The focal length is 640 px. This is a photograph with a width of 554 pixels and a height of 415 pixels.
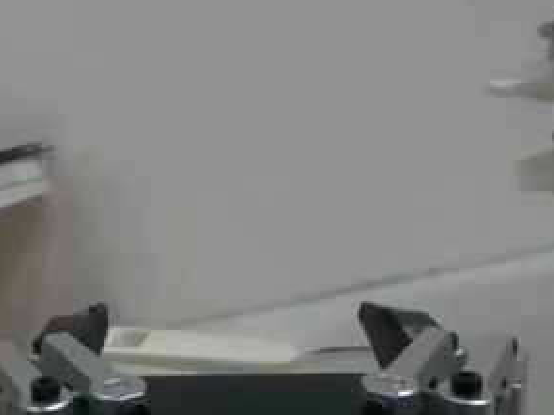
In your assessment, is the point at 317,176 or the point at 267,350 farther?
the point at 317,176

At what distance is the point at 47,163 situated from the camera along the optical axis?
2.442ft

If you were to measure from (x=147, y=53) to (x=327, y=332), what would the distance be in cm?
38.0

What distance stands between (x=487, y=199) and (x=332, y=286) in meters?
0.195

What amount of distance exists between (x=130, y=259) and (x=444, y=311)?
372mm

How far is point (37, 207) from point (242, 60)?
12.49 inches

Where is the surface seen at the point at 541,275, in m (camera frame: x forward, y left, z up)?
(0.652, -0.251, -0.064)

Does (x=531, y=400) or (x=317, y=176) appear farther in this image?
(x=317, y=176)

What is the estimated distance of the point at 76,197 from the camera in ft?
2.544

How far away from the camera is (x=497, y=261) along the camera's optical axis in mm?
732

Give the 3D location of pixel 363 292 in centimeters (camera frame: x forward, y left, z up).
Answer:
(74.1, -9.4, -9.4)

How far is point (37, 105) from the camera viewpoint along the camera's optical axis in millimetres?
765

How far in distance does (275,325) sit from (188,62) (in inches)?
12.44

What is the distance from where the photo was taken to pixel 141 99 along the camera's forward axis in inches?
29.52

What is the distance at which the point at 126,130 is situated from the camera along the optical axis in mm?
757

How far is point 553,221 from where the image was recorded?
0.724 metres

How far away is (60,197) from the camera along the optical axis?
0.777 meters

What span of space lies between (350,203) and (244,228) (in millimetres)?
126

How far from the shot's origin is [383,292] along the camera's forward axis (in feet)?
2.385

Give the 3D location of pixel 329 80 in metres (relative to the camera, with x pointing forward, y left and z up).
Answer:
(0.725, -0.056, 0.144)
